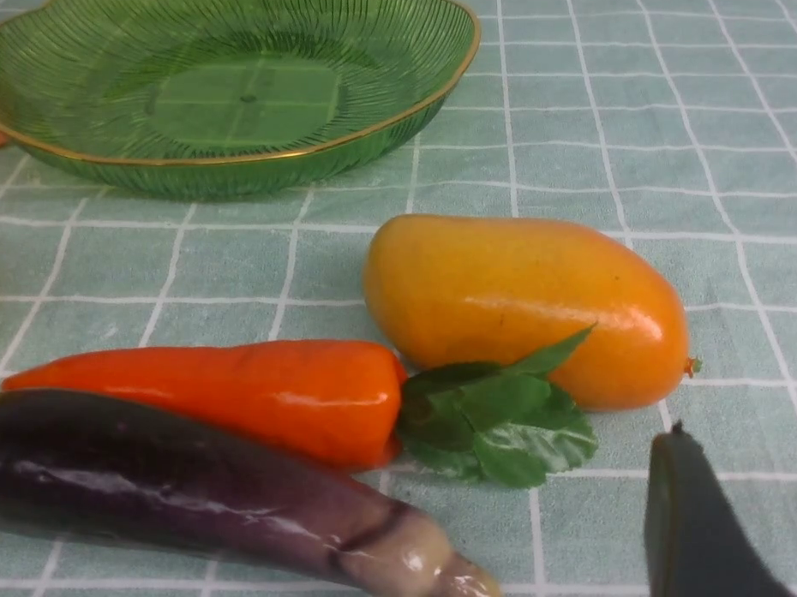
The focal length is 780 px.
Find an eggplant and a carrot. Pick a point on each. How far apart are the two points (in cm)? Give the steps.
Eggplant: pixel (77, 462), depth ≈ 21.2 cm
Carrot: pixel (302, 394), depth ≈ 23.7 cm
Offset across the image ≈ 5.8 cm
Depth offset = 23.7 - 21.2 = 2.5 cm
Straight-line distance = √(offset across the image² + depth offset²) = √(5.8² + 2.5²) = 6.3 cm
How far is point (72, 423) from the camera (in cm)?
22.0
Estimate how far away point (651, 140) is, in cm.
41.4
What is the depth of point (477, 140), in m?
0.41
